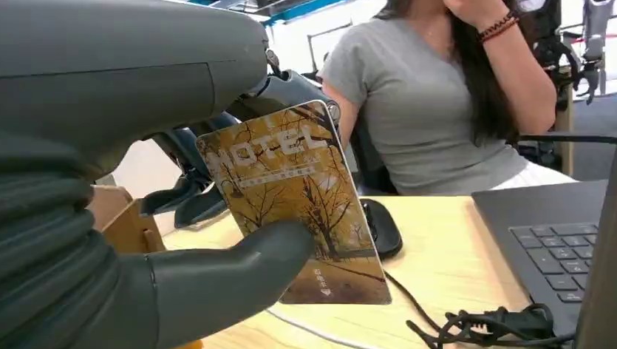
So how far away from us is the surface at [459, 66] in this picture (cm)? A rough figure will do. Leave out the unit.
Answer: 59
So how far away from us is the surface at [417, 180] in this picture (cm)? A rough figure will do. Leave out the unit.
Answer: 63
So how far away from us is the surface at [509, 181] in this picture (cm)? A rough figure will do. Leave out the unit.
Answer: 61
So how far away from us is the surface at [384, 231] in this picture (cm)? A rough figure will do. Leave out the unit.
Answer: 30
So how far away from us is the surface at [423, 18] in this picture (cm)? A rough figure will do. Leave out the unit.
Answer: 59
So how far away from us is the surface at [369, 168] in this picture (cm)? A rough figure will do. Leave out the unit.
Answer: 70
